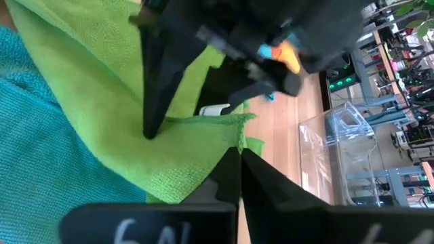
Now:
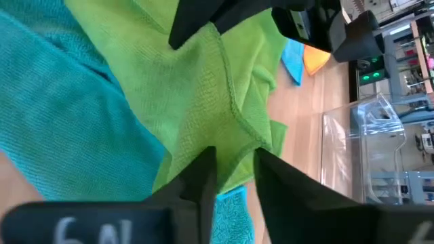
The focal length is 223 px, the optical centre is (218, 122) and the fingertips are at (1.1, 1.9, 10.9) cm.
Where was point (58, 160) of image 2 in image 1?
[24, 204]
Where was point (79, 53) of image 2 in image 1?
[45, 92]
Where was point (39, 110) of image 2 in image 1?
[2, 154]
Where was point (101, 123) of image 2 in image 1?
[71, 160]
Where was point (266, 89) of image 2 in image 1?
[240, 108]
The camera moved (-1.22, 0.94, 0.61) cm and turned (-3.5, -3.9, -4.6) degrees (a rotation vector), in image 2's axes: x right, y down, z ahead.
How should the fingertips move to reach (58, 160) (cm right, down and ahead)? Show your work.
Match in image 1: (24, 204)
Lens distortion: small
With the camera's turn undone = (24, 204) rotated by (3.5, 3.9, 4.6) degrees = (47, 171)
Parallax in x = 47 − 58 = -11 px
Pixels from centre = 47 − 218 = -171 px
Depth = (focal length × move right − pixels from centre × move ahead) / parallax = (223 × (-1.22) − (-171) × 0.61) / (-11) = (-272.06 − (-104.31)) / (-11) = -167.75 / (-11) = 15.2 cm
Right of the camera = (x − centre x) × depth / focal length = (58 − 218) × 15.2 / 223 = -10.9 cm
Down from the camera = (y − centre y) × depth / focal length = (160 − 122) × 15.2 / 223 = 2.6 cm
From the fingertips = (right, down, depth) − fingertips = (-10.9, 2.6, 15.2) − (1.1, 1.9, 10.9) = (-12.0, 0.7, 4.3) cm
Between the fingers? no
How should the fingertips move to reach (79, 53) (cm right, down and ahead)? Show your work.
Match in image 1: (45, 92)
Lens distortion: small
With the camera's turn undone = (45, 92) rotated by (3.5, 3.9, 4.6) degrees = (70, 67)
Parallax in y = 67 − 53 = 14 px
Pixels from centre = 67 − 122 = -55 px
Depth = (focal length × move down − pixels from centre × move ahead) / parallax = (223 × 0.94 − (-55) × 0.61) / 14 = (209.62 − (-33.55)) / 14 = 243.17 / 14 = 17.4 cm
Right of the camera ≈ -11.0 cm
Down from the camera ≈ -5.4 cm
From the fingertips = (right, down, depth) − fingertips = (-11.0, -5.4, 17.4) − (1.1, 1.9, 10.9) = (-12.1, -7.3, 6.5) cm
Between the fingers? no
